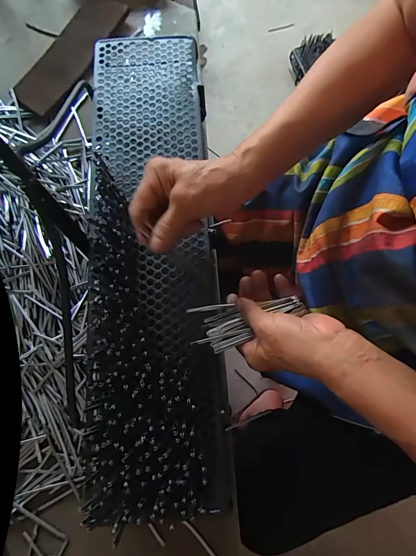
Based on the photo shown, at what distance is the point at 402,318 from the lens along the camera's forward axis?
0.848 feet

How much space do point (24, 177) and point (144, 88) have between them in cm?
25.8

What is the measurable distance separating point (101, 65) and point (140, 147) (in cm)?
15.1

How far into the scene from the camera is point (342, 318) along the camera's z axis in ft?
1.139

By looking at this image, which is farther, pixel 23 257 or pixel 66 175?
pixel 66 175

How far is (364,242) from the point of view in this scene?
0.287 m

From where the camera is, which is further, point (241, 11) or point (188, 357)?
point (241, 11)

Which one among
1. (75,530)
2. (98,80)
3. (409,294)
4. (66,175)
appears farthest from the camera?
(66,175)

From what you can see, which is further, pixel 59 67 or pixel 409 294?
pixel 59 67

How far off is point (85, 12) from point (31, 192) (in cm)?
50.2

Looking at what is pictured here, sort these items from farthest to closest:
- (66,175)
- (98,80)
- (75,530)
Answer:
(66,175) > (98,80) > (75,530)

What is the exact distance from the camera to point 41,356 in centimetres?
42.8

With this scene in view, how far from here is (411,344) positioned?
26.1 centimetres

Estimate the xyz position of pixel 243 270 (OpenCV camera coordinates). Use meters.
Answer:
(0.061, -0.014, 0.548)

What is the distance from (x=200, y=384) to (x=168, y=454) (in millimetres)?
74

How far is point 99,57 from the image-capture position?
0.448 m

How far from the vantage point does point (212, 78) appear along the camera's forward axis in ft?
3.792

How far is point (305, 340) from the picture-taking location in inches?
10.71

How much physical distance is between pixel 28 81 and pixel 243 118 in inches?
30.46

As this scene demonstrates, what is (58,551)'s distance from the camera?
38.8cm

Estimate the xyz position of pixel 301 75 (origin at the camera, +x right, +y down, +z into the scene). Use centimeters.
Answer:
(32.3, -70.1, 108.7)

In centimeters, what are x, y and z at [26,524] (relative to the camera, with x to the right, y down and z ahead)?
(-22.8, 30.8, 39.5)

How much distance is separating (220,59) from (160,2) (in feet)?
2.251
